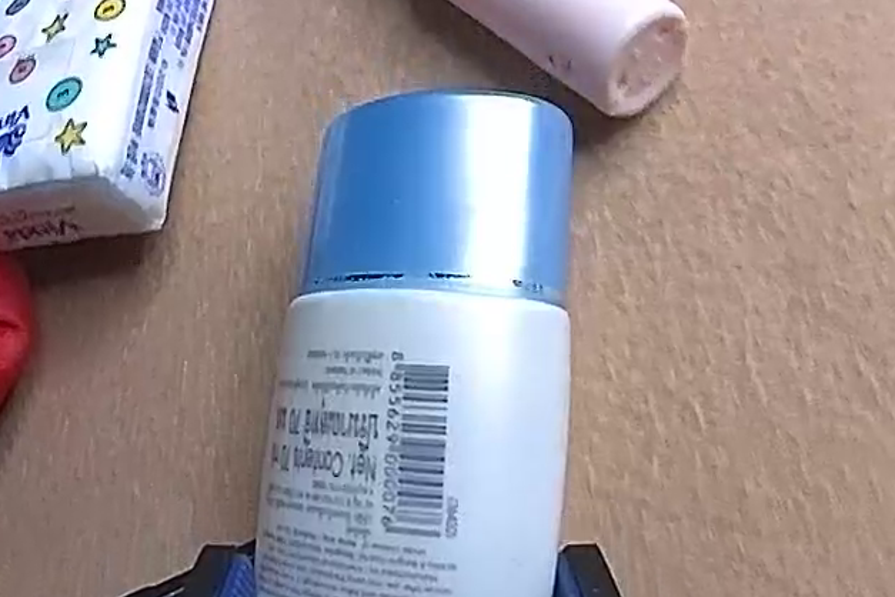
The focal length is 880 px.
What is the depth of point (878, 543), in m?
0.107
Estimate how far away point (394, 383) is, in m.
0.113
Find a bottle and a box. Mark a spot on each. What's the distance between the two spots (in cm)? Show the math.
Bottle: at (410, 502), depth ≈ 11.1 cm
Box: at (62, 122), depth ≈ 15.5 cm
Offset in the image plane ≈ 9.0 cm
Depth offset = 15.5 − 11.1 = 4.4 cm
Straight-line distance = √(offset in the image plane² + depth offset²) = √(9.0² + 4.4²) = 10.0 cm
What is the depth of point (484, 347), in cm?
11.2
